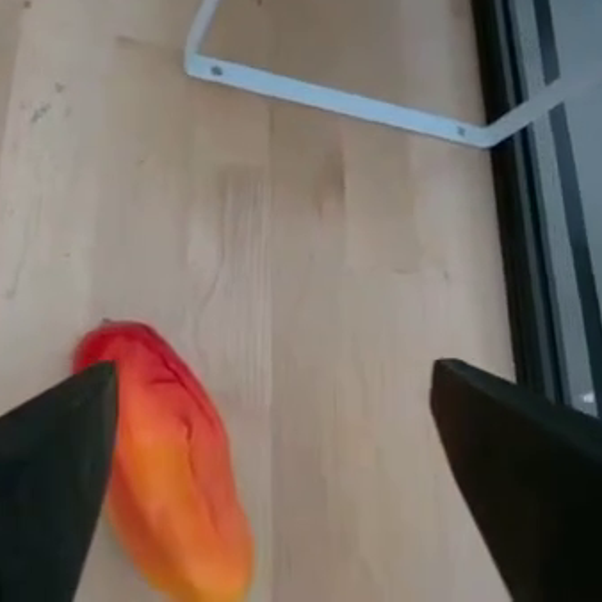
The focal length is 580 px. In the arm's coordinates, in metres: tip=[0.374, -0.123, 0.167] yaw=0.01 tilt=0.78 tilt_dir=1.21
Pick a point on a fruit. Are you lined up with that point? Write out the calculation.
Fruit: pixel (171, 474)
Spot straight below the gripper: (142, 439)
Gap right in the picture: about 0.012 m
Gap up in the picture: about -0.012 m
Picture right, in the arm's axes = (cos(yaw), sin(yaw)) = (cos(0.01), sin(0.01)) = (1.000, 0.010)
Picture up, in the arm's axes = (-sin(yaw), cos(yaw)) = (-0.010, 1.000)
Move = gap right * picture right + gap up * picture up = 0.012 * (1.000, 0.010) + (-0.012) * (-0.010, 1.000) = (0.012, -0.012) m
Goal = tip + move = (0.374, -0.123) + (0.012, -0.012) = (0.386, -0.135) m
Length of the move = sqrt(0.012^2 + (-0.012)^2) = 0.017 m
Lined up (within 0.02 m)? 0.017 < 0.02, so yes
